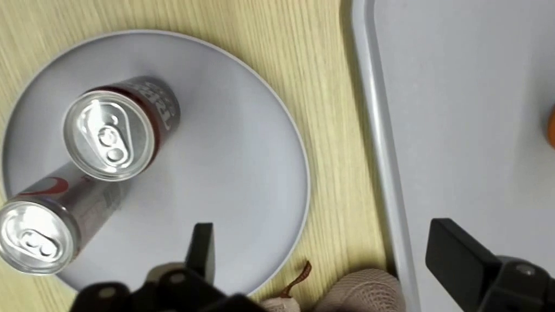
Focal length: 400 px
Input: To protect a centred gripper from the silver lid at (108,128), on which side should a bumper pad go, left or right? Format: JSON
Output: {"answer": "left"}
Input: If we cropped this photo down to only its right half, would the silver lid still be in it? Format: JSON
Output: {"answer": "no"}
